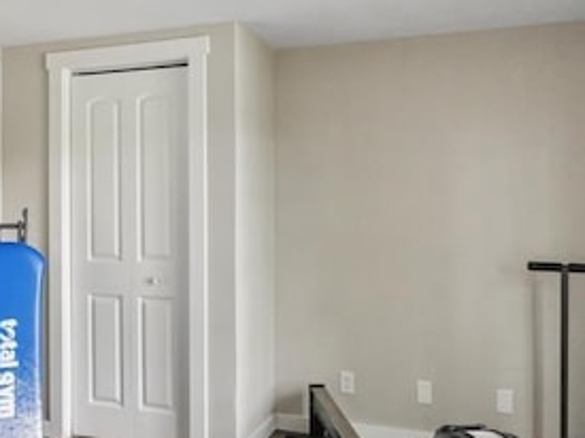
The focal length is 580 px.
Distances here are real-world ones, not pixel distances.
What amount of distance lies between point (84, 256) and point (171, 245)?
571 mm

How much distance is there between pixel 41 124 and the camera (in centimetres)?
338

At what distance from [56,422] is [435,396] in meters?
2.21

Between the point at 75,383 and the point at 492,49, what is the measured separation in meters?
3.03

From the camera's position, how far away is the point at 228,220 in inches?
120

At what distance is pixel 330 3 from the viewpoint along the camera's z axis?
2.84 m

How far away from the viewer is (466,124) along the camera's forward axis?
3.32 metres

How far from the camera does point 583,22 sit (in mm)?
3177

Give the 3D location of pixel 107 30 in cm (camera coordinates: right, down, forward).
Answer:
(-102, -102, 317)

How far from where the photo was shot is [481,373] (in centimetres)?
325

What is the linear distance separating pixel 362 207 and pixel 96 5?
1.79 meters

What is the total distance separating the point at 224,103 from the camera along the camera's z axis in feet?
10.0

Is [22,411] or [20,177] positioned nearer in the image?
[22,411]

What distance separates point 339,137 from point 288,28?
692mm

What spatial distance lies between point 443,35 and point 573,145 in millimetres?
909

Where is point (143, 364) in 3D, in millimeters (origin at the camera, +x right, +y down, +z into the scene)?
(-863, 838, 3251)

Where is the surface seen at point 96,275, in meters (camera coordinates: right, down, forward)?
(-1.16, 0.33, 3.32)

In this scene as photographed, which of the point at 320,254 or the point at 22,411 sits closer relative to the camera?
the point at 22,411

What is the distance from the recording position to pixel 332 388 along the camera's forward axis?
350cm

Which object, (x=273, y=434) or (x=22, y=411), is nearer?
(x=22, y=411)

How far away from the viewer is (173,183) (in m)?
3.21
